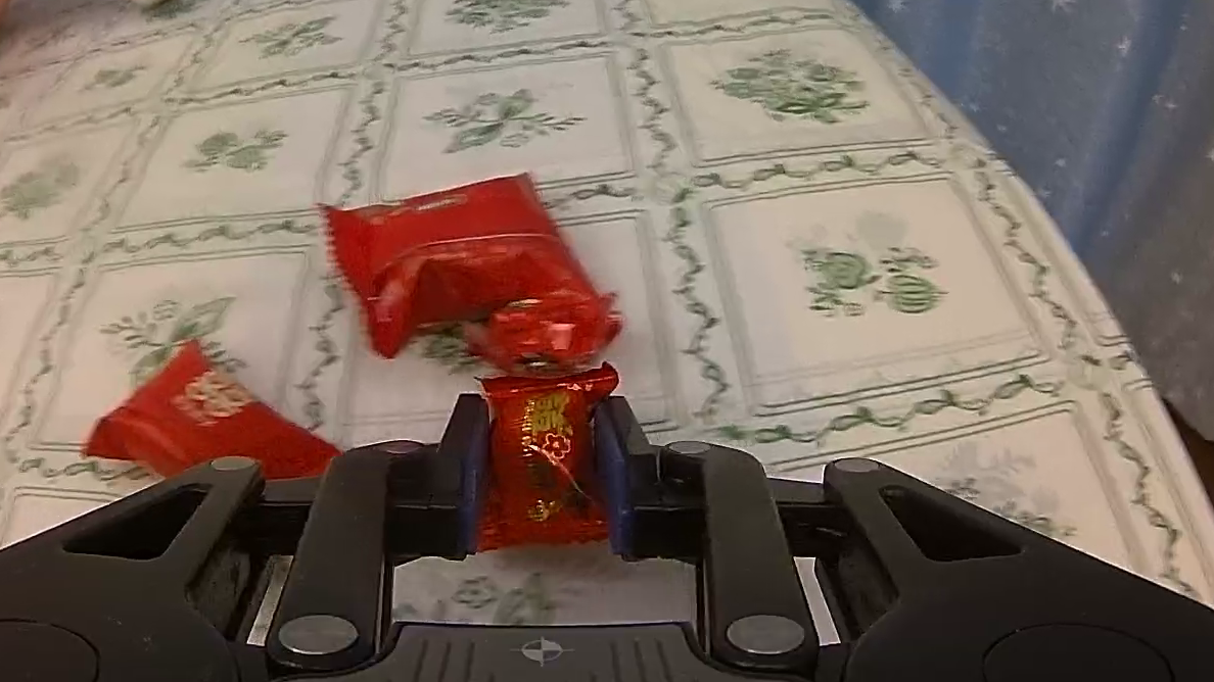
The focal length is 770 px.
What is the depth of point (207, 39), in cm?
35.1
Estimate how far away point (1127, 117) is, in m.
0.599
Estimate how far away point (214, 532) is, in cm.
7.1
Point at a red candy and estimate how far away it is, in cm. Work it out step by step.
Position in the image: (482, 250)
Endpoints: (362, 302), (580, 265)
Apparent span = sqrt((580 - 362)^2 + (302 - 265)^2) = 221 px
Real span ≈ 5.5 cm
Distance = focal length * real span / apparent span = 770 * 5.5 / 221 = 19.2 cm
